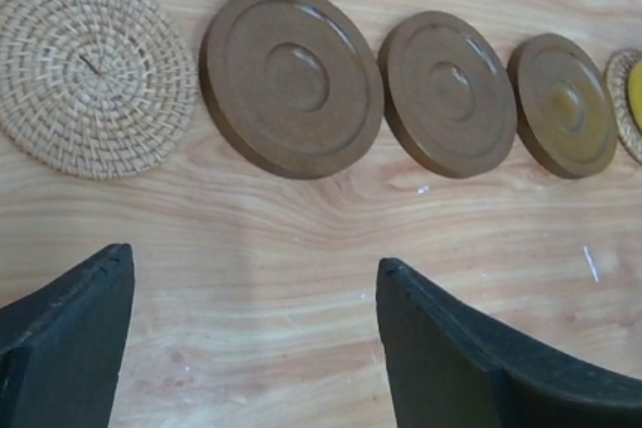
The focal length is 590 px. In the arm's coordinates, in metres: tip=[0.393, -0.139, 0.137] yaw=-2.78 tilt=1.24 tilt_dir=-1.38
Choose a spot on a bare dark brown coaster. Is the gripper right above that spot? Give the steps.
Bare dark brown coaster: at (567, 118)
Spot straight below the gripper: (129, 312)
Error right in the image: about 0.305 m
Error up in the image: about 0.161 m
Image right, in the arm's axes = (cos(yaw), sin(yaw)) = (cos(-2.78), sin(-2.78)) = (-0.935, -0.354)
Image up, in the arm's axes = (-sin(yaw), cos(yaw)) = (0.354, -0.935)
Move = error right * image right + error up * image up = 0.305 * (-0.935, -0.354) + 0.161 * (0.354, -0.935) = (-0.228, -0.259) m
Target = tip + move = (0.393, -0.139) + (-0.228, -0.259) = (0.165, -0.398) m
Distance to move = sqrt((-0.228)^2 + (-0.259)^2) = 0.345 m
Lined up (within 0.02 m)? 0.345 >= 0.02, so no
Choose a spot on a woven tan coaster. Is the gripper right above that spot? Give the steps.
Woven tan coaster: at (89, 71)
Spot straight below the gripper: (129, 312)
Error right in the image: about -0.031 m
Error up in the image: about 0.106 m
Image right, in the arm's axes = (cos(yaw), sin(yaw)) = (cos(-2.78), sin(-2.78)) = (-0.935, -0.354)
Image up, in the arm's axes = (-sin(yaw), cos(yaw)) = (0.354, -0.935)
Move = error right * image right + error up * image up = -0.031 * (-0.935, -0.354) + 0.106 * (0.354, -0.935) = (0.067, -0.088) m
Target = tip + move = (0.393, -0.139) + (0.067, -0.088) = (0.460, -0.227) m
Distance to move = sqrt(0.067^2 + (-0.088)^2) = 0.111 m
Lined up (within 0.02 m)? 0.111 >= 0.02, so no
